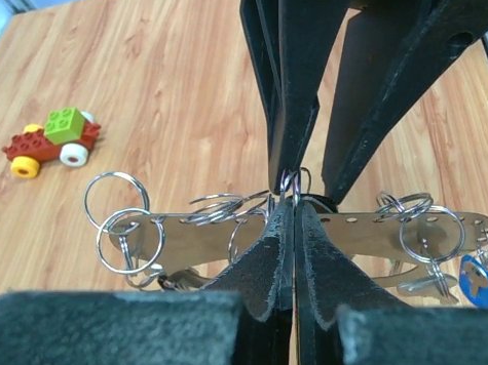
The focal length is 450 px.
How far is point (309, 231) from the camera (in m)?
0.115
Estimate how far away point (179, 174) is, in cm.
45.5
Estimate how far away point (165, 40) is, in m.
0.596
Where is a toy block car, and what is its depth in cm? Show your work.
Position in the image: (33, 150)
Endpoints: (7, 157), (100, 129)
Span in the image = sqrt((100 - 7)**2 + (157 - 129)**2) = 97 px
Physical span ~ 11.0 cm
Distance = focal length * physical span / span in the image = 450 * 11.0 / 97 = 51.0 cm
